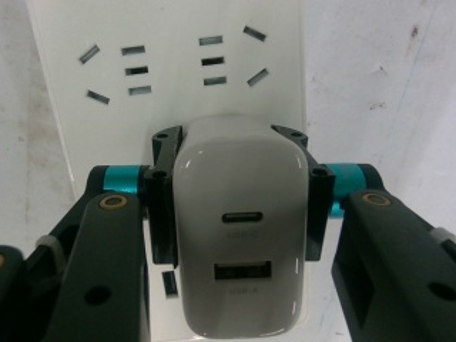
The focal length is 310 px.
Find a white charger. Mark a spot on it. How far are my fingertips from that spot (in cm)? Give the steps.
Where the fingertips would meet: pixel (226, 188), depth ≈ 11.2 cm
White charger: pixel (241, 184), depth ≈ 7.1 cm
Ahead = object depth - fingertip depth = 7.1 - 11.2 = -4.1 cm
Right of the fingertips ≈ 0.0 cm
Down from the fingertips ≈ -0.3 cm
Distance = √(ahead² + right² + down²) = √((-4.1)² + 0.0² + (-0.3)²) = 4.1 cm
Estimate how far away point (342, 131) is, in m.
0.14
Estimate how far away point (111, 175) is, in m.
0.08
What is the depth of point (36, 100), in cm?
13.2
